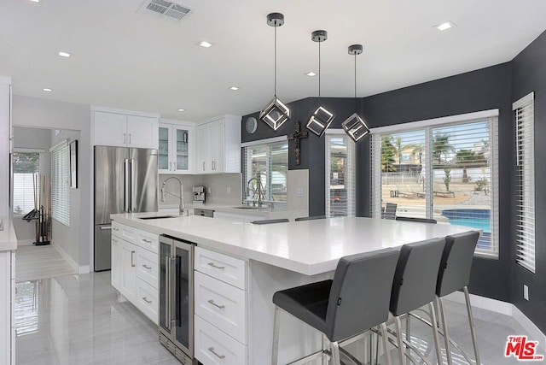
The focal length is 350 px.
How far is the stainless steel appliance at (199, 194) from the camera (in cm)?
716.4
